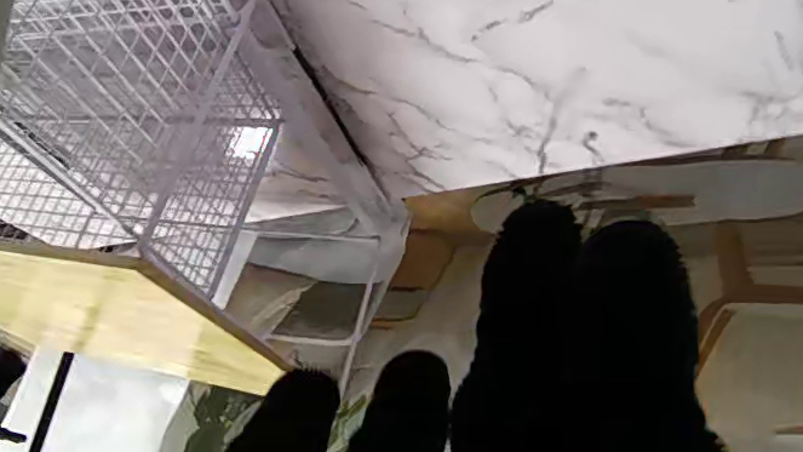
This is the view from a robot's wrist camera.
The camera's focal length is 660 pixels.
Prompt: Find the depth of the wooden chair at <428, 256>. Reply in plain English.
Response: 925 millimetres.

